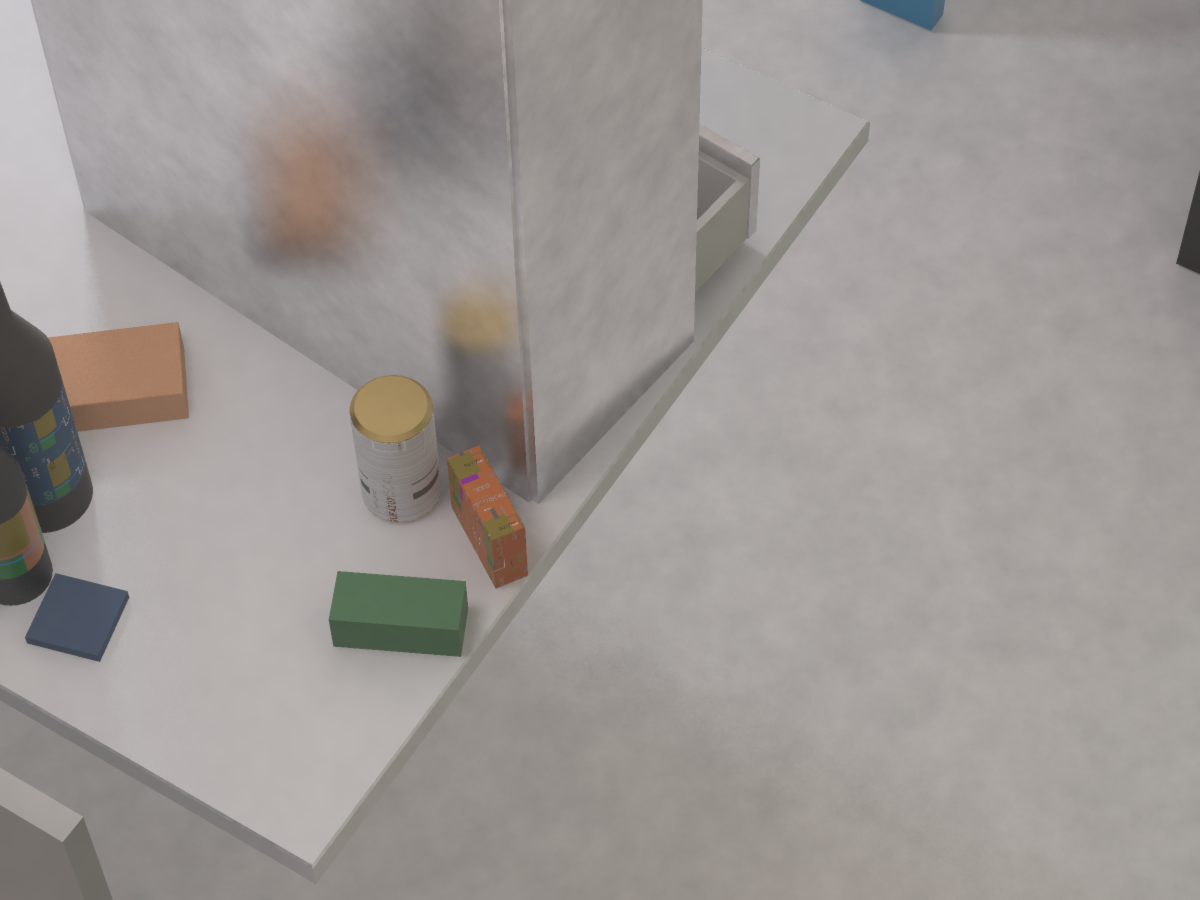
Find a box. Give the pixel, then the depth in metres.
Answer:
(487, 516), 2.186 metres

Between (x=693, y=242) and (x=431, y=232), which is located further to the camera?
(x=693, y=242)

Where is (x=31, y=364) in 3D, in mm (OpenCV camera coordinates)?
(-435, -65, 2115)

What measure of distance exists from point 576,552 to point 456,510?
907 mm

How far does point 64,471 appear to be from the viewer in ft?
7.282

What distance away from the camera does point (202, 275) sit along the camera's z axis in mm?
2394

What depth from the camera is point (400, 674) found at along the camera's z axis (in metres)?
2.189

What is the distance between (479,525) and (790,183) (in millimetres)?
486

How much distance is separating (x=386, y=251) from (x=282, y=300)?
8.30 inches

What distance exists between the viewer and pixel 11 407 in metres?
2.126

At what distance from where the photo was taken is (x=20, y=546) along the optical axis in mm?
2172

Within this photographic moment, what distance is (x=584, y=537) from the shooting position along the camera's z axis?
3.174 metres

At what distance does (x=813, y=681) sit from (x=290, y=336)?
0.930 m

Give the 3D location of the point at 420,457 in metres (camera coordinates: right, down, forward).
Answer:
(-0.143, 0.006, 2.204)

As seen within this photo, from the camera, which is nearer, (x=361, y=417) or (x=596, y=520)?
(x=361, y=417)

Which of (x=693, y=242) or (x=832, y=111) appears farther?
(x=832, y=111)

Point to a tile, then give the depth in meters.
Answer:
[77,617], 2.211 meters

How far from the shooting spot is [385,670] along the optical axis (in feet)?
7.188

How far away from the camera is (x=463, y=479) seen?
2207 mm
